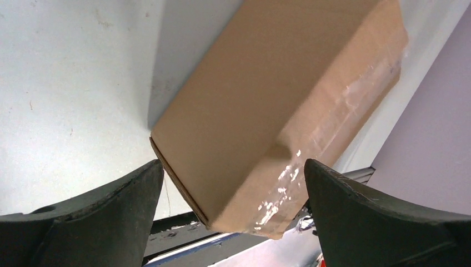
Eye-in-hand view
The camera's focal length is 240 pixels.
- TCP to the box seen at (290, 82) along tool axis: 3.8 cm
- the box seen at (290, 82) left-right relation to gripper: Right
